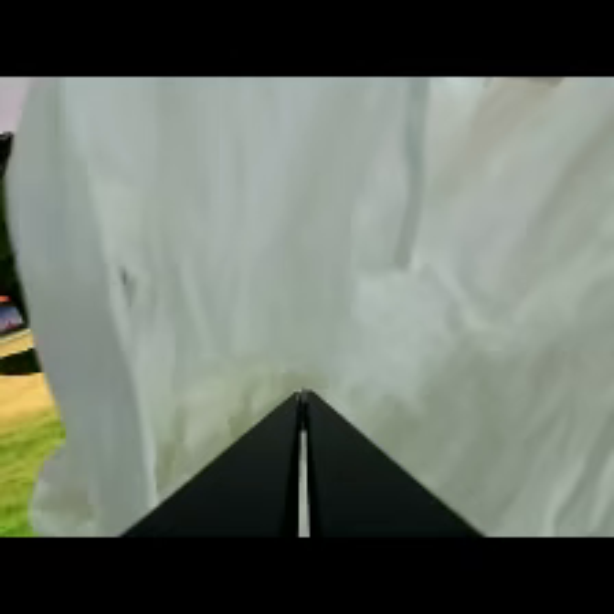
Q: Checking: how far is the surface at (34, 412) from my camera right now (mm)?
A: Approx. 630mm
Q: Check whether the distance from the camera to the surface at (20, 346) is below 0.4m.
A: No
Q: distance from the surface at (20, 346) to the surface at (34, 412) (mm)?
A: Approx. 71mm
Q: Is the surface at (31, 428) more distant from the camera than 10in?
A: Yes
